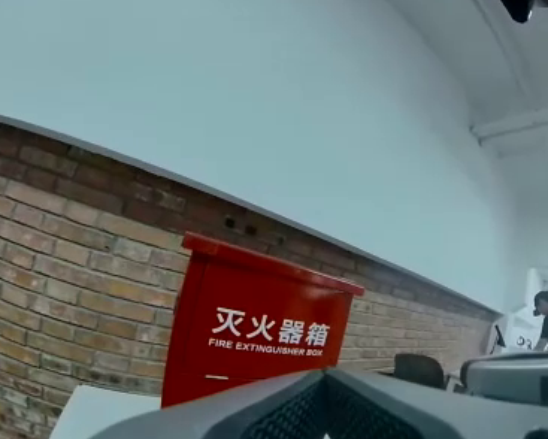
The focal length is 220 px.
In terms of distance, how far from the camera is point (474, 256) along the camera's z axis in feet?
4.159

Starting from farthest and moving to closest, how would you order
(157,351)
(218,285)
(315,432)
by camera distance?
(157,351) → (218,285) → (315,432)

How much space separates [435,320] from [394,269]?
2.176 ft

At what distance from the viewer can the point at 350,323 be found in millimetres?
931

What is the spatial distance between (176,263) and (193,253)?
0.409m

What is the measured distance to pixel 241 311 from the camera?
35.6 centimetres

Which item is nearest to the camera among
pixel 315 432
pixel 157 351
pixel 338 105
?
pixel 315 432

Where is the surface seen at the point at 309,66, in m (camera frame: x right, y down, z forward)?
(0.114, -0.591, 0.803)

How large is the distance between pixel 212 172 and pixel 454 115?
1.730 m

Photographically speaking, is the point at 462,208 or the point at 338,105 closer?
the point at 338,105

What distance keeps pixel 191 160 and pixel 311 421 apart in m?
0.643

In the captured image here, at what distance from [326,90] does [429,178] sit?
2.397 ft

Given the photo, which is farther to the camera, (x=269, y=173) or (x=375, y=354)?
(x=375, y=354)

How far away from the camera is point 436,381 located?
0.780 metres

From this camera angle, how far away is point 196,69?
64.1 cm

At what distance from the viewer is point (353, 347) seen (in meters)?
0.926

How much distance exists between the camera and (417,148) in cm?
103.3

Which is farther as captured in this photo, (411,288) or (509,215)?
(509,215)

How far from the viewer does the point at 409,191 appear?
3.185 ft

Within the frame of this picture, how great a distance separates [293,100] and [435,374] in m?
1.419

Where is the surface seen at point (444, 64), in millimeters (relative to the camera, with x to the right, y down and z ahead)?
(1251, -1303, 1344)

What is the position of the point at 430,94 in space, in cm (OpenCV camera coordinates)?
(94.6, -84.7, 117.2)

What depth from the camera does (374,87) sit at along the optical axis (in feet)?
3.084
